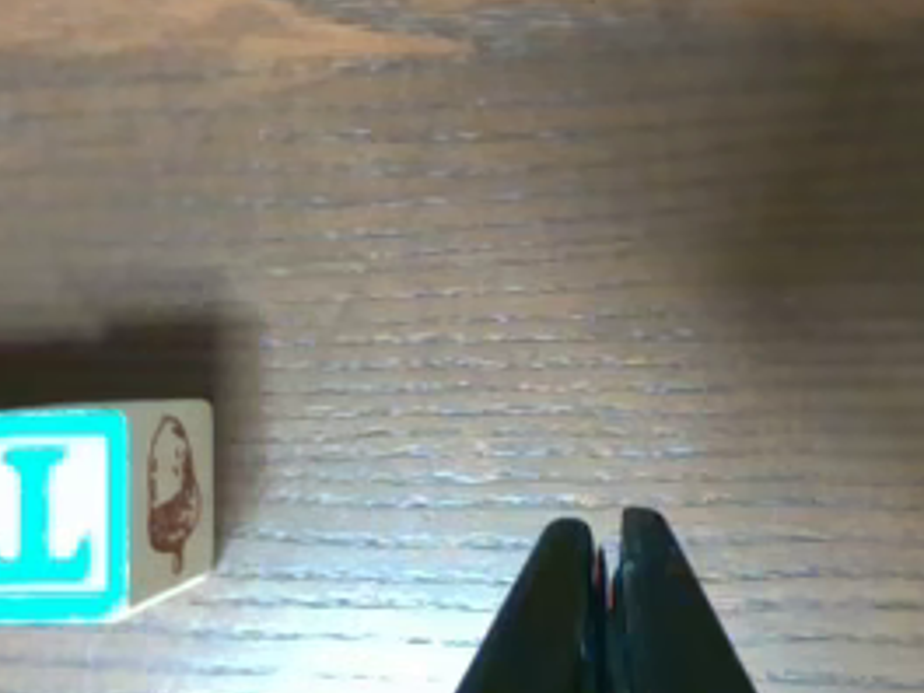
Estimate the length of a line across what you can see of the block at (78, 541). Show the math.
Physical size ≈ 3.0 cm
Opposite edges: (78, 407), (78, 621)
Size in pixels = 621 − 407 = 214 px
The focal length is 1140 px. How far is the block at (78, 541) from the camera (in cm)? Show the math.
Depth = focal length × physical size / size in pixels = 1140 × 3.0 / 214 = 16.0 cm
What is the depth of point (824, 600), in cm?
18.0
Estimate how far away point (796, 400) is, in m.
0.18
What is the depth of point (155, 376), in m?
0.20
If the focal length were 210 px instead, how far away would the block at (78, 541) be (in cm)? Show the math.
Depth = focal length × physical size / size in pixels = 210 × 3.0 / 214 = 2.9 cm
